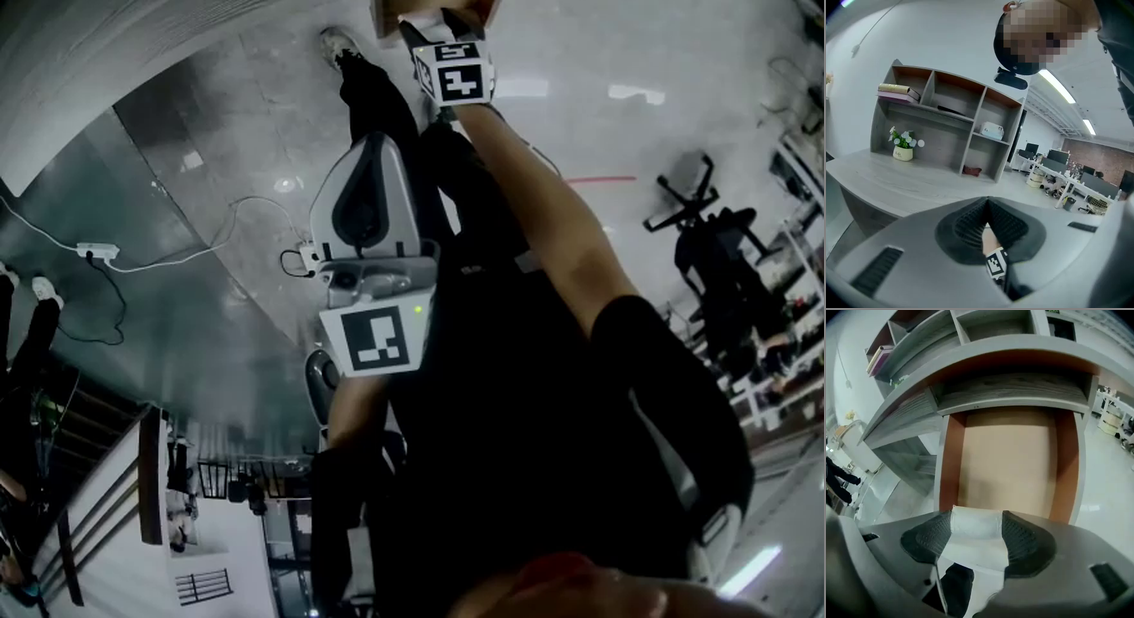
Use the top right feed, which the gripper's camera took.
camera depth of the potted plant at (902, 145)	43.1 cm
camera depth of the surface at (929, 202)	26.7 cm
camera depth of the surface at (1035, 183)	243.4 cm
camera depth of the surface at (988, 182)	54.9 cm
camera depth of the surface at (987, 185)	51.1 cm
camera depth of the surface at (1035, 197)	183.4 cm
